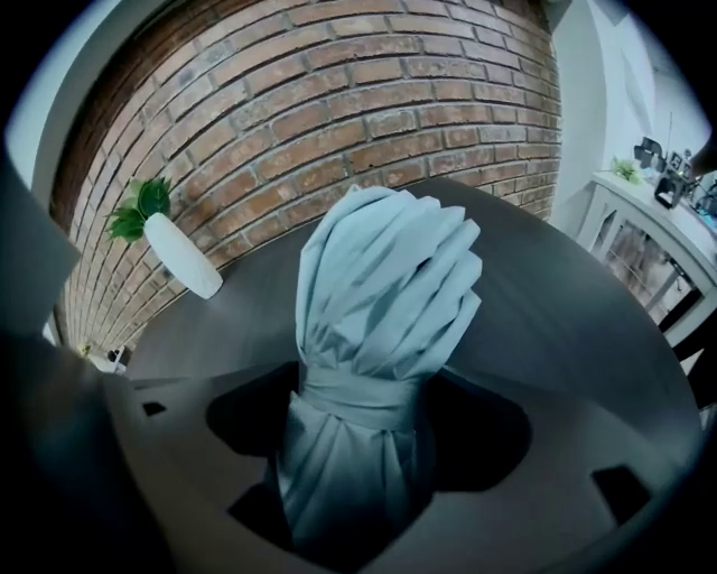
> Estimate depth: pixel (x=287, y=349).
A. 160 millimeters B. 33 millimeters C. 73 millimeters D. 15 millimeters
A. 160 millimeters
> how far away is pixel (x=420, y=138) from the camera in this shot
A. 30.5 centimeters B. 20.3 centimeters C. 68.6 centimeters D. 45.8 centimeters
A. 30.5 centimeters
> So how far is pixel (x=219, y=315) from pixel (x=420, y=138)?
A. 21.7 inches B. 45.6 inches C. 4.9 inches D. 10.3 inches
A. 21.7 inches
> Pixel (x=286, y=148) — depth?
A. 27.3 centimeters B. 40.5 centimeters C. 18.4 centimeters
A. 27.3 centimeters
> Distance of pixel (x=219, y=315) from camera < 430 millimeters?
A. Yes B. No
A. Yes
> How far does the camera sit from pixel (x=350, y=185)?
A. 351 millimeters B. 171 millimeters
A. 351 millimeters
